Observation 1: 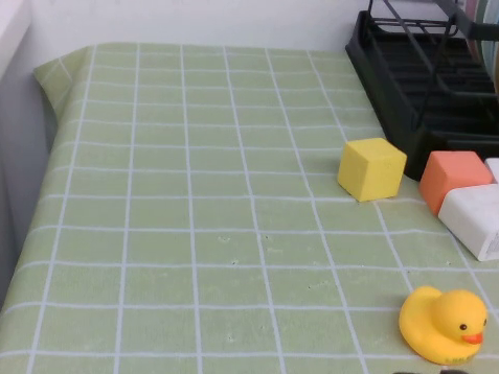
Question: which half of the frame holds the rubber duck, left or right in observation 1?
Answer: Right

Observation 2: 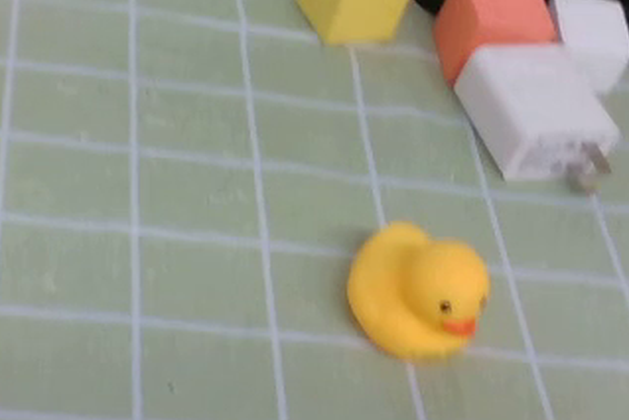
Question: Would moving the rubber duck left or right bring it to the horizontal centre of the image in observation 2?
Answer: Left

